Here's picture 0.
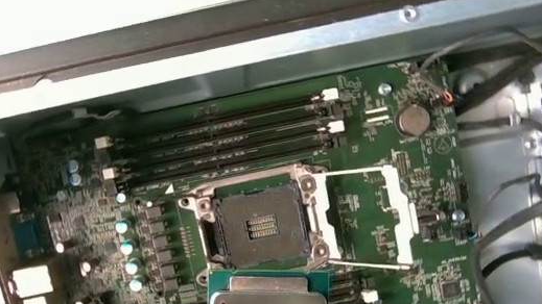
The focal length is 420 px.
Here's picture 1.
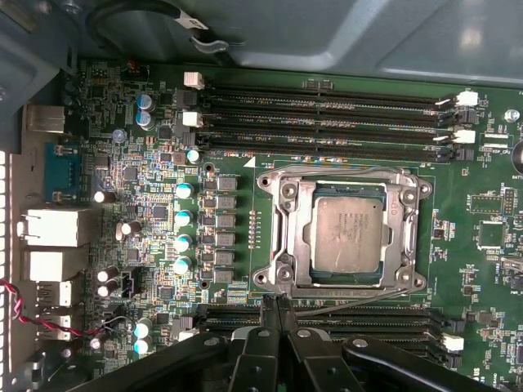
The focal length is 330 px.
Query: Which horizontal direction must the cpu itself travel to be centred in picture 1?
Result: Left
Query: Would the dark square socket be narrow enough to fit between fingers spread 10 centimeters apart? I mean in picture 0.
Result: Yes
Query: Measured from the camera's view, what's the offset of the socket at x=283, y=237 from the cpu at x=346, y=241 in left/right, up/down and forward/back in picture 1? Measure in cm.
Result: Left: 3.6 centimeters; up: 0.2 centimeters; forward: 0.0 centimeters
